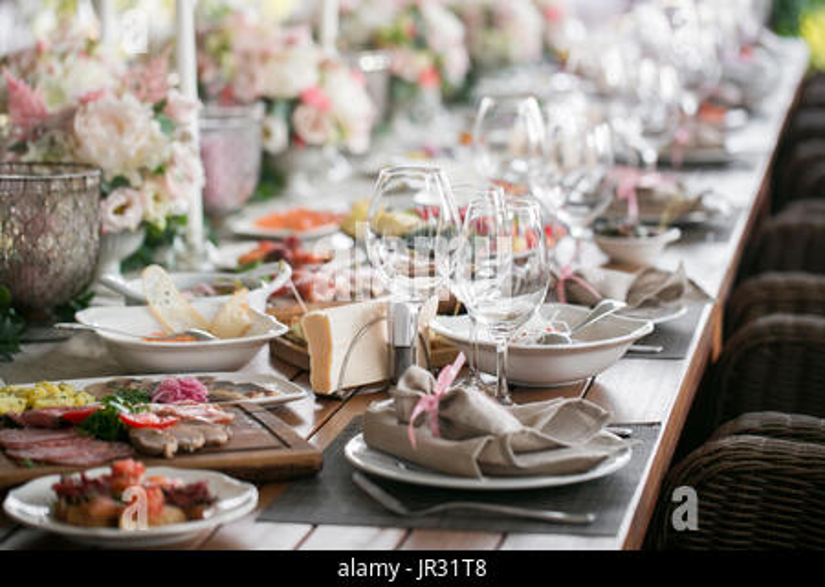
Give me the depth of the wine glass @ (481, 215). Measure in m. -> 1.87
Quick one: depth of the white plate @ (466, 483), in m? -> 1.71
Which is closer to the camera if you compare the white bowl @ (552, 356) and the fork @ (468, 507)? -> fork
Can you tell if the spot at pixel (167, 424) is closer to the camera than the spot at pixel (653, 373)? -> Yes
What's the distance from my viewpoint to the folded beige napkin @ (490, 431), in m? -> 1.74
Measure the straight-line distance from the white bowl @ (552, 356) to the white plate @ (466, 483). Measure in m. -> 0.33
dist the wine glass @ (481, 215) to the fork @ (468, 507), in m? -> 0.32
What's the depth to the spot at pixel (470, 243), in m? -> 1.86
